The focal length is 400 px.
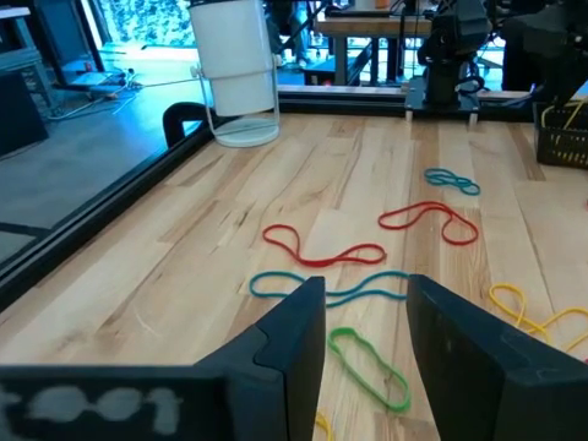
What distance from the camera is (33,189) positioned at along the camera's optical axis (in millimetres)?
2479

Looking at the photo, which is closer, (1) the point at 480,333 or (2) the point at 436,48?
(1) the point at 480,333

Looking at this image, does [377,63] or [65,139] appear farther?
[65,139]

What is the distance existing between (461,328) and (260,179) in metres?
0.470

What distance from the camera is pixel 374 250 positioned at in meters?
0.380

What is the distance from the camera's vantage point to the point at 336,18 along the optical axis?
1.921 metres

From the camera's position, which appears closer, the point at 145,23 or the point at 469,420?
the point at 469,420

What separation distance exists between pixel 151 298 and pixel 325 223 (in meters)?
0.184

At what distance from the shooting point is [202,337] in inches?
12.20

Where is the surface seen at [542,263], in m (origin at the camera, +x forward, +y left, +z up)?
(0.340, -0.226, -0.040)

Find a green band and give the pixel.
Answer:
[366, 366]

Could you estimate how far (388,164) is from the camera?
1.753ft

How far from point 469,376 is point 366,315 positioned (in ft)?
0.823

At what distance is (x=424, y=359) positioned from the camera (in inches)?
3.49

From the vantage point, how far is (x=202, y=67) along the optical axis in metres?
0.590

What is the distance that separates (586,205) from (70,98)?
451.9cm

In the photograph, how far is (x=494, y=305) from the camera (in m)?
0.304

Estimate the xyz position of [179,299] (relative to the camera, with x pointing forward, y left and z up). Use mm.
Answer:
(349, 97, -68)
